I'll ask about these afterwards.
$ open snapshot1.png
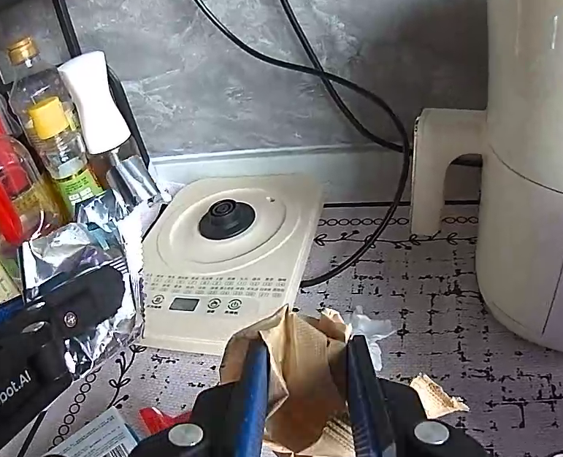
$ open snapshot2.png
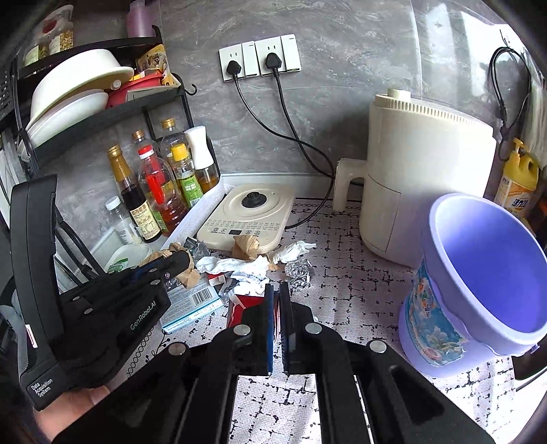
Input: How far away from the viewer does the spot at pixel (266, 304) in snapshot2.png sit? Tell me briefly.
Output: Somewhere near 0.099 meters.
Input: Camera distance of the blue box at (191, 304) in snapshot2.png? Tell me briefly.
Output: Approximately 0.286 meters.
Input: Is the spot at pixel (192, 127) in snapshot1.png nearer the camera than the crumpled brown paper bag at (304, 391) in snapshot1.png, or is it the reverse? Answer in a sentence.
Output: The crumpled brown paper bag at (304, 391) in snapshot1.png is nearer the lens.
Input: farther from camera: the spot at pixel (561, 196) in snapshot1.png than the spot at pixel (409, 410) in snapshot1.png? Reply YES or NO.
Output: YES
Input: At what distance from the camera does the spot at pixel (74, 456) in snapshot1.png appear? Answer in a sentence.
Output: It's about 0.259 meters away.
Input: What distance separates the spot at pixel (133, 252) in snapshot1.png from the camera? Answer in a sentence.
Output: The camera is 0.189 meters from the spot at pixel (133, 252) in snapshot1.png.
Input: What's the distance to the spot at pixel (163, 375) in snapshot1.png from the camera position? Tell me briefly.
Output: About 0.335 meters.
